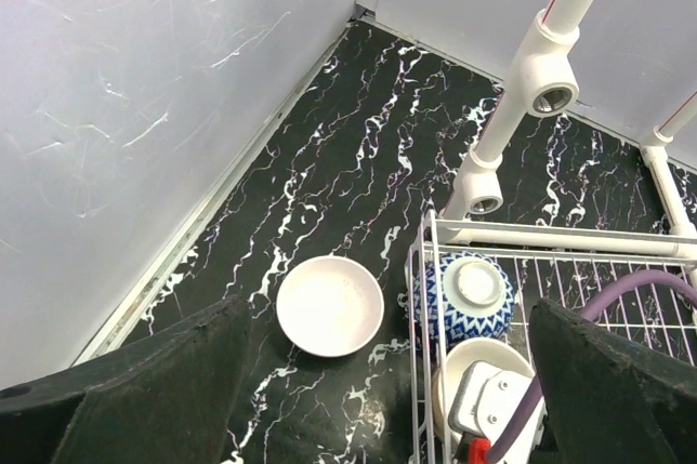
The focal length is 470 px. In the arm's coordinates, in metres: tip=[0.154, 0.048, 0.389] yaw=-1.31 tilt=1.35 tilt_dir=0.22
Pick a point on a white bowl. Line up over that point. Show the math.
White bowl: at (330, 305)
Spot straight below the gripper: (317, 432)
Error right in the image ≈ 0.003 m
Error up in the image ≈ 0.134 m
Image right, in the arm's axes = (cos(yaw), sin(yaw)) = (cos(-1.31), sin(-1.31)) = (0.258, -0.966)
Image up, in the arm's axes = (-sin(yaw), cos(yaw)) = (0.966, 0.258)
Move = error right × image right + error up × image up = 0.003 × (0.258, -0.966) + 0.134 × (0.966, 0.258) = (0.130, 0.032) m
Goal = tip + move = (0.154, 0.048) + (0.130, 0.032) = (0.284, 0.080) m
Distance to move = √(0.130² + 0.032²) = 0.134 m
Lined up already (within 0.02 m)? 0.134 ≥ 0.02, so no
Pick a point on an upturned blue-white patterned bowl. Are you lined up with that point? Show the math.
Upturned blue-white patterned bowl: at (468, 299)
Spot straight below the gripper: (317, 432)
Error right in the image ≈ 0.133 m
Error up in the image ≈ 0.119 m
Image right, in the arm's axes = (cos(yaw), sin(yaw)) = (cos(-1.31), sin(-1.31)) = (0.258, -0.966)
Image up, in the arm's axes = (-sin(yaw), cos(yaw)) = (0.966, 0.258)
Move = error right × image right + error up × image up = 0.133 × (0.258, -0.966) + 0.119 × (0.966, 0.258) = (0.149, -0.098) m
Goal = tip + move = (0.154, 0.048) + (0.149, -0.098) = (0.303, -0.050) m
Distance to move = √(0.149² + (-0.098)²) = 0.178 m
Lined up (within 0.02 m)? 0.178 ≥ 0.02, so no
